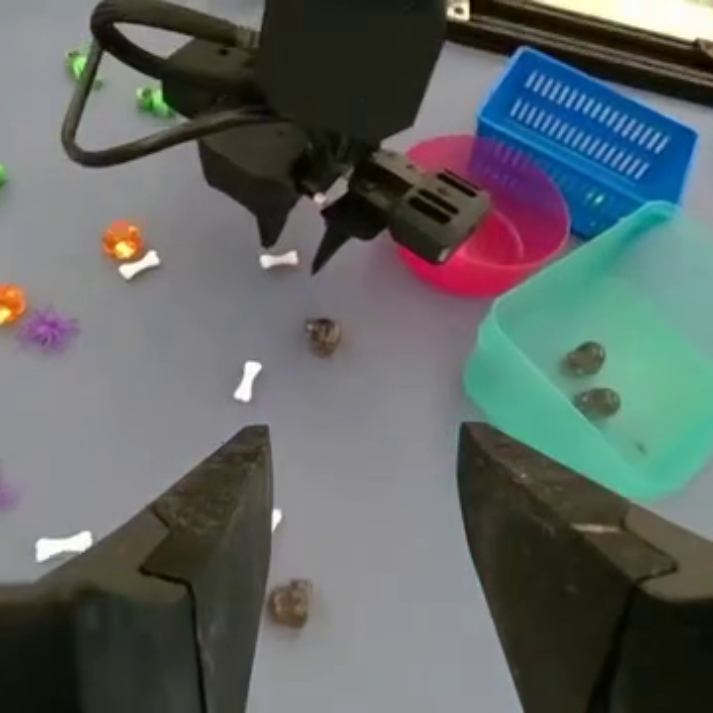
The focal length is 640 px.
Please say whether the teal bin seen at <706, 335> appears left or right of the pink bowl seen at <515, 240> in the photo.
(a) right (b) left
(a)
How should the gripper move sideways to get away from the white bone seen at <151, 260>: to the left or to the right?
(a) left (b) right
(b)
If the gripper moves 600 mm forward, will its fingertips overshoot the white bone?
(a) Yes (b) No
(a)
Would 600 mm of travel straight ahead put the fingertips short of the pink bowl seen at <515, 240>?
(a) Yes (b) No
(b)
